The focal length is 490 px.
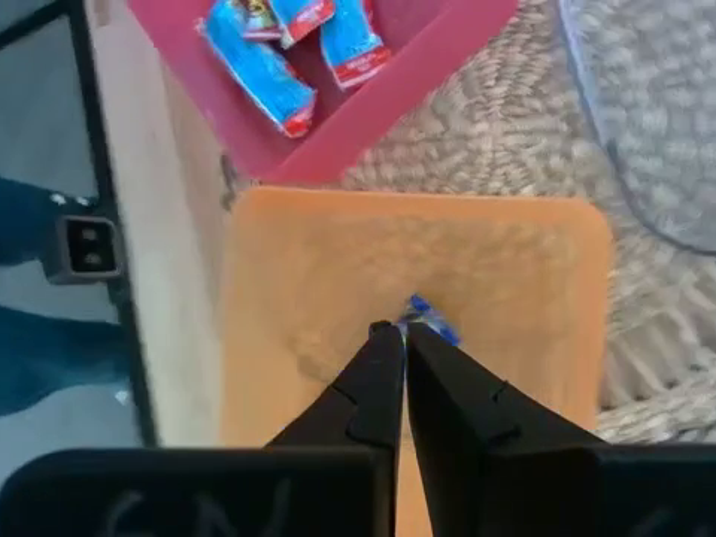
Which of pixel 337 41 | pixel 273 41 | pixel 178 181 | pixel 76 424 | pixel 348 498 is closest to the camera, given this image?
pixel 348 498

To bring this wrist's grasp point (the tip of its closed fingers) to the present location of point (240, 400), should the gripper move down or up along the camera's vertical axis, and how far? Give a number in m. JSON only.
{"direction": "down", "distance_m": 0.061}

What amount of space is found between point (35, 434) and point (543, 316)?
1721 millimetres

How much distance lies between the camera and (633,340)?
0.254m

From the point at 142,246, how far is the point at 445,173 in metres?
0.238

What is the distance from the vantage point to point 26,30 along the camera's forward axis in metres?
1.609

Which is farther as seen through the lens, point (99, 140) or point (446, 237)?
point (99, 140)

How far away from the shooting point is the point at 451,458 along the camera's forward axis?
0.238 feet

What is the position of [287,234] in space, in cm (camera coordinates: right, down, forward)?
(-4.4, -2.1, 30.4)

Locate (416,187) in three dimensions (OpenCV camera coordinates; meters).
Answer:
(0.036, -0.049, 0.295)

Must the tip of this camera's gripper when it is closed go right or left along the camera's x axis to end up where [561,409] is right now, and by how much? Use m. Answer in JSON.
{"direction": "right", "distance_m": 0.100}

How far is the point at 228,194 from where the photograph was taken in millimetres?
347

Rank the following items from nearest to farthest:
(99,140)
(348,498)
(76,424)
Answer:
(348,498) → (99,140) → (76,424)

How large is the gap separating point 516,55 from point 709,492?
11.16 inches

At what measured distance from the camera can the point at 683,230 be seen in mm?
246

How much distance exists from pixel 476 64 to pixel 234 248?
17.5cm

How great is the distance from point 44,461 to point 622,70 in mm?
299

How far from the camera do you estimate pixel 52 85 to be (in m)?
1.561

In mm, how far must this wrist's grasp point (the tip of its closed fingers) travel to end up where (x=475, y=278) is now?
182

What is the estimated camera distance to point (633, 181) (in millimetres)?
253

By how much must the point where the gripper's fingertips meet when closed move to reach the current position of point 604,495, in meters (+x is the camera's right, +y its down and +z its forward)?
(0.007, -0.001, -0.073)

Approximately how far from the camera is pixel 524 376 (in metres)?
0.273

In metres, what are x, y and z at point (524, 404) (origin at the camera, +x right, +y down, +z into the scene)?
(0.024, 0.019, 0.069)

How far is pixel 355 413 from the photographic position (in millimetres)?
66

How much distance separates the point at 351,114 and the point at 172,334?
0.220 meters

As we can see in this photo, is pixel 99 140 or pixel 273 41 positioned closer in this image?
pixel 273 41

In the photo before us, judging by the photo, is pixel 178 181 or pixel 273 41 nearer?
pixel 273 41
